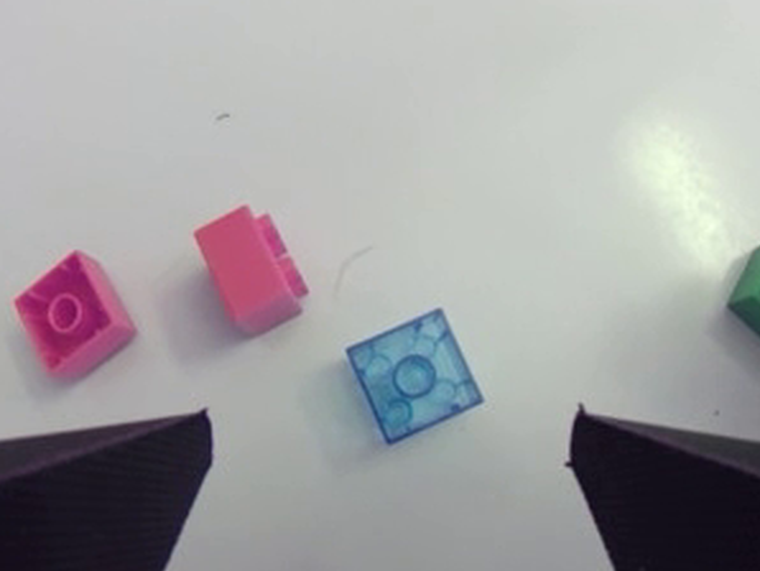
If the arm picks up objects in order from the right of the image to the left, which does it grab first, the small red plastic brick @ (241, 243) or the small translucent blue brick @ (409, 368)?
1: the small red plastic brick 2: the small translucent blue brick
2: the small translucent blue brick
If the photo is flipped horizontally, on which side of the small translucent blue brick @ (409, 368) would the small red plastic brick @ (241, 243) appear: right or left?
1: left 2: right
2: right
